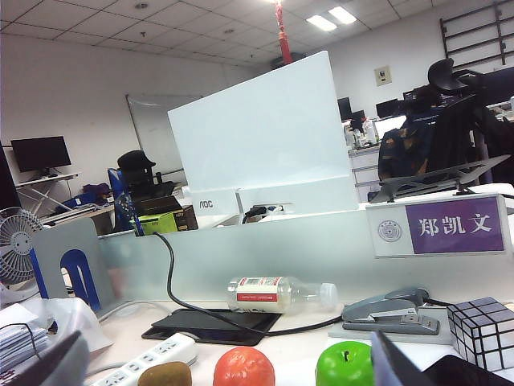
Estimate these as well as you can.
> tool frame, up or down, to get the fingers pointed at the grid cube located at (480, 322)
down
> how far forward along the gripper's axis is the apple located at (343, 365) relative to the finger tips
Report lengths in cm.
16.7 cm
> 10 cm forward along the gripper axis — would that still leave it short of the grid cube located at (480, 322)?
yes
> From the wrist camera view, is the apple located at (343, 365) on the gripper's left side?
no
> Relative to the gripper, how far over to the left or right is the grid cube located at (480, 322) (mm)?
right 250 mm
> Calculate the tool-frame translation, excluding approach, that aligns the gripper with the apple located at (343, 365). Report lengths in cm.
right 8.9 cm / down 26.5 cm
